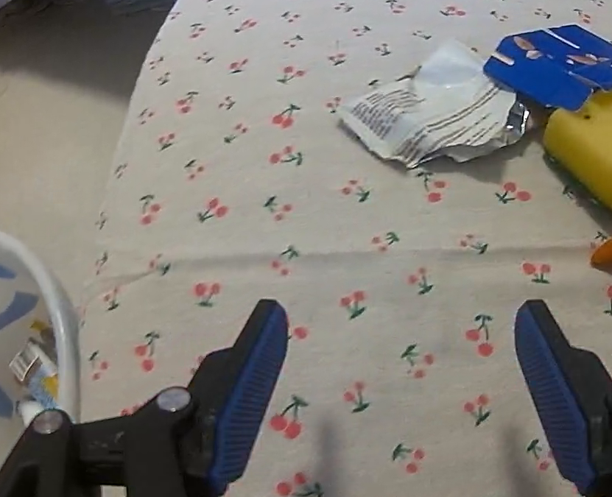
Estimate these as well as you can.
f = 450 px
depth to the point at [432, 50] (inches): 10.3
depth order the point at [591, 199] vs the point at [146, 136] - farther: point at [146, 136]
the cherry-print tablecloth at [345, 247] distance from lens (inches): 8.0
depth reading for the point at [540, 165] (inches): 8.4
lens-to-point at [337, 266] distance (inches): 7.9
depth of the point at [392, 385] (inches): 6.9
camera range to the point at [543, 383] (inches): 3.5
